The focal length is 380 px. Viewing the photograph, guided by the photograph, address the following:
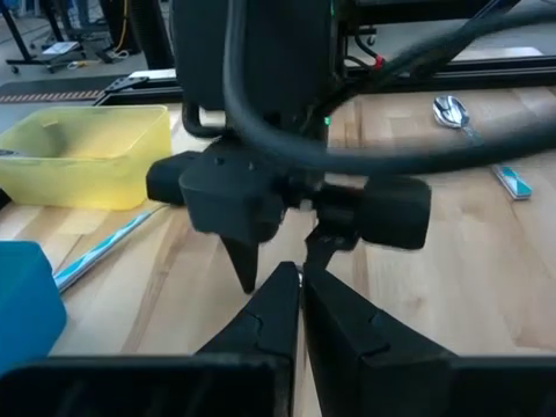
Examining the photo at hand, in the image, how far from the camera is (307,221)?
35.2 cm

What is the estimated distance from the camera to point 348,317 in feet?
0.235

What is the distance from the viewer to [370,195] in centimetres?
21.5

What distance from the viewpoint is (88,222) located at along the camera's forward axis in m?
0.380

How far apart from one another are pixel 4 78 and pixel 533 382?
4891 mm

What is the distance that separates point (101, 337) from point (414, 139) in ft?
1.276

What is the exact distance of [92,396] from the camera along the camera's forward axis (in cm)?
3.5

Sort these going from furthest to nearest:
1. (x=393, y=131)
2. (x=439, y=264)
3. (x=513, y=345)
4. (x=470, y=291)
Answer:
1. (x=393, y=131)
2. (x=439, y=264)
3. (x=470, y=291)
4. (x=513, y=345)

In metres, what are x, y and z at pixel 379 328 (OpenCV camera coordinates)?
(0.018, 0.021, 0.067)

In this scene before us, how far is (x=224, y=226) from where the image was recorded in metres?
0.174

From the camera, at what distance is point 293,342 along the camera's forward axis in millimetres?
63

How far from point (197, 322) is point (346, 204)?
14.2 cm

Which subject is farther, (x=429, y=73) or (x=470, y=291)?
(x=429, y=73)

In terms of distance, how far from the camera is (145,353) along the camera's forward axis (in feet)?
0.841

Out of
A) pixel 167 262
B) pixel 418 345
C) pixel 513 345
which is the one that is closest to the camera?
pixel 418 345

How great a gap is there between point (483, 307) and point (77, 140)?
1.633 ft

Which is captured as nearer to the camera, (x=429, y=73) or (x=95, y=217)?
(x=95, y=217)

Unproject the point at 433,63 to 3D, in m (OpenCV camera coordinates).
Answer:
(0.224, -0.210, 0.547)

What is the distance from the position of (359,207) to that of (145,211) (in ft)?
0.778

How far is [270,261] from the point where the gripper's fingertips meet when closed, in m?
0.209

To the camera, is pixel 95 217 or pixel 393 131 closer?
pixel 95 217

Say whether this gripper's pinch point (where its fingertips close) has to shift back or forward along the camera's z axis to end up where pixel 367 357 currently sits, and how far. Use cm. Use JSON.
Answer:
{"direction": "back", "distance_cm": 5.1}

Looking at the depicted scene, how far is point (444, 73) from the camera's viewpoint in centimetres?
55.8

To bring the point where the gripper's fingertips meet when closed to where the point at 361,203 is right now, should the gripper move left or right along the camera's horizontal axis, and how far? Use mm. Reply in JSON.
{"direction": "right", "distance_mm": 41}

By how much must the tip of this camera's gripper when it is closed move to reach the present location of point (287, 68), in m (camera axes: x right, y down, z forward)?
(-0.003, -0.072, 0.030)

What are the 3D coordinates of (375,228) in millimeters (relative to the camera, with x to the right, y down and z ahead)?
(54, 11, 210)

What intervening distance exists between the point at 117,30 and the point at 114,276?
13.631ft
